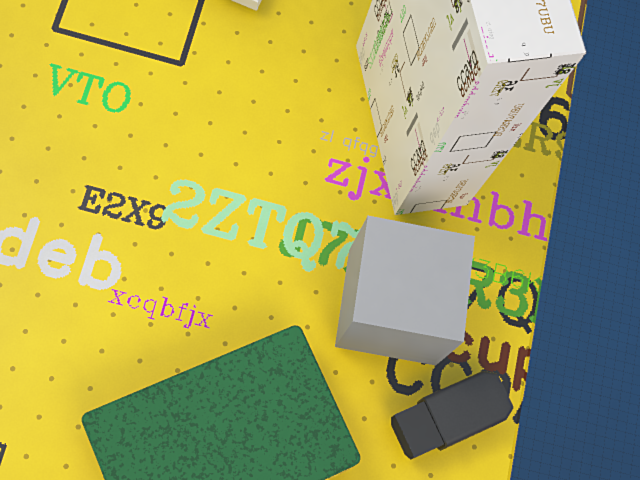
Figure out whether the plug seen at (452, 414) or the box seen at (459, 88) is nearer the camera.
1. the box 2. the plug
1
Figure out whether the spot at pixel (589, 97) or the cube seen at (405, 291) is nearer the camera.
1. the spot at pixel (589, 97) 2. the cube seen at (405, 291)
2
Figure out whether the spot at pixel (590, 418) or the spot at pixel (434, 306) is nearer the camera.
1. the spot at pixel (590, 418) 2. the spot at pixel (434, 306)
2
Figure out whether the spot at pixel (635, 312) or the spot at pixel (132, 458) is nearer the camera.
1. the spot at pixel (635, 312) 2. the spot at pixel (132, 458)
2
